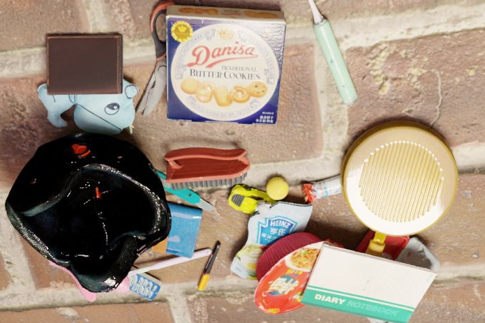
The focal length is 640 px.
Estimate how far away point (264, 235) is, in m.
1.171
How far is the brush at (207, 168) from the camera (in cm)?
110.7
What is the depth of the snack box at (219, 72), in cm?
100.8
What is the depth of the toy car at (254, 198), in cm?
116.6
